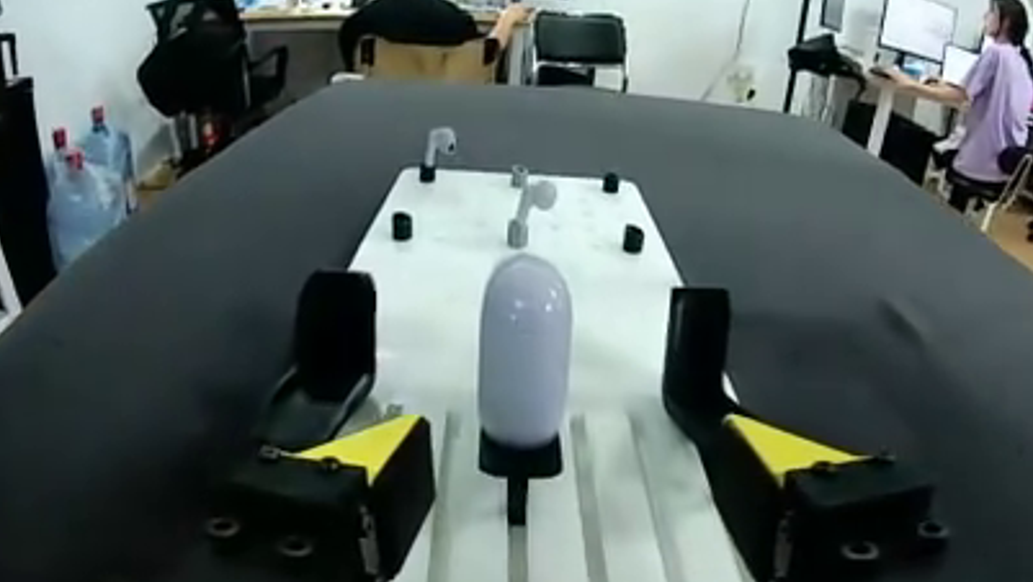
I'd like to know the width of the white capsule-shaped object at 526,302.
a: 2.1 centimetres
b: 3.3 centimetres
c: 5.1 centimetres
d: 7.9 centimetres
a
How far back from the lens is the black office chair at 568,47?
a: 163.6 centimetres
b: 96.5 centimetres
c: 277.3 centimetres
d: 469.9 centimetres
a
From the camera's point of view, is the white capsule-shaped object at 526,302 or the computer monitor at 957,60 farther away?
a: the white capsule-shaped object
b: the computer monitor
b
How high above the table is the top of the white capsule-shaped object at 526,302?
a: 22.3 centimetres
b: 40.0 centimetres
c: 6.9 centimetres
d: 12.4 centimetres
c
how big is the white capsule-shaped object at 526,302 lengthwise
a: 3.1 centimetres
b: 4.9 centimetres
b
